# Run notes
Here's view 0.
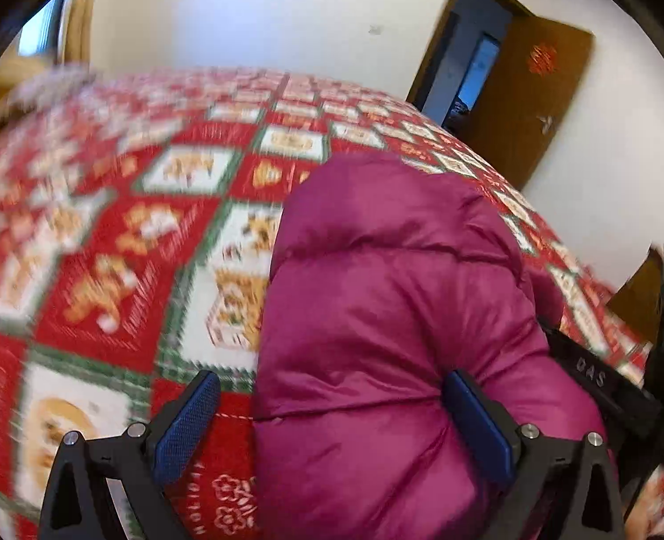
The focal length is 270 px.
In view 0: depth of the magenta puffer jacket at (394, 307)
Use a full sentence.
Looking through the camera, the magenta puffer jacket at (394, 307) is about 0.097 metres away.

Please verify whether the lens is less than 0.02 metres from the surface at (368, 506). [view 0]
no

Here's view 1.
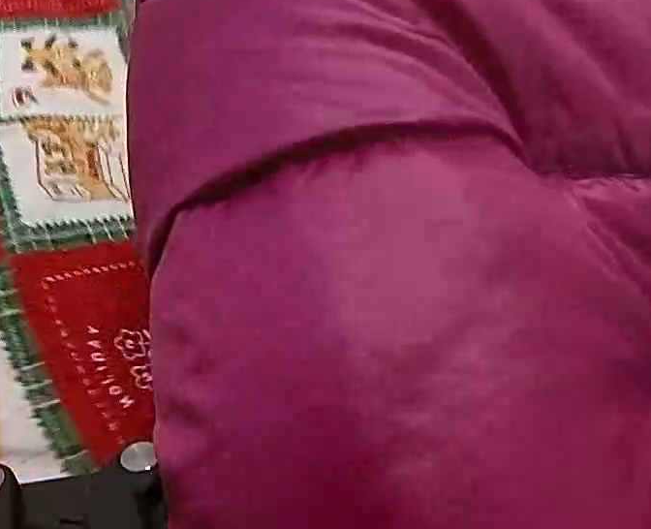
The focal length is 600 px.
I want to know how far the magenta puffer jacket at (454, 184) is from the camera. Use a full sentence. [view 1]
Measured from the camera, the magenta puffer jacket at (454, 184) is 0.077 metres away.

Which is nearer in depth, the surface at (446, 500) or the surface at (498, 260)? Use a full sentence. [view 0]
The nearer to the camera, of the surface at (446, 500) and the surface at (498, 260), is the surface at (446, 500).

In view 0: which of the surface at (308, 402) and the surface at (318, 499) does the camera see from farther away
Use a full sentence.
From the camera's viewpoint, the farther of the surface at (308, 402) and the surface at (318, 499) is the surface at (308, 402).

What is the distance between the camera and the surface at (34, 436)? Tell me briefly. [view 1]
The surface at (34, 436) is at a depth of 0.185 metres.

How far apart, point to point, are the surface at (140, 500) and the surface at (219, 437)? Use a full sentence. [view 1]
A string stretched from the surface at (140, 500) to the surface at (219, 437) would measure 0.020 metres.

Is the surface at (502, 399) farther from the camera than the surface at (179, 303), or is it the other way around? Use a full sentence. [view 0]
Of the two, the surface at (502, 399) and the surface at (179, 303), the farther is the surface at (179, 303).

